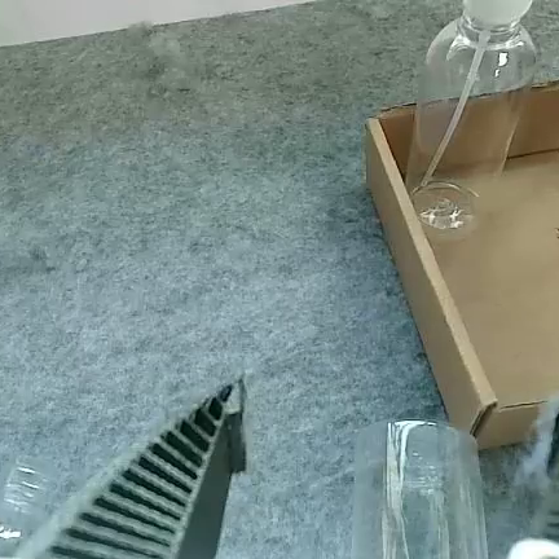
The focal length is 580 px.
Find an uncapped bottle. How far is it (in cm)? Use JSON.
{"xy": [418, 519], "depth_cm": 20.9}
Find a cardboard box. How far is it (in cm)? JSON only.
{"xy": [428, 286], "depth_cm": 21.9}
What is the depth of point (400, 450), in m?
0.22
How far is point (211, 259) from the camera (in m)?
0.28
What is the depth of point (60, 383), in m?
0.25
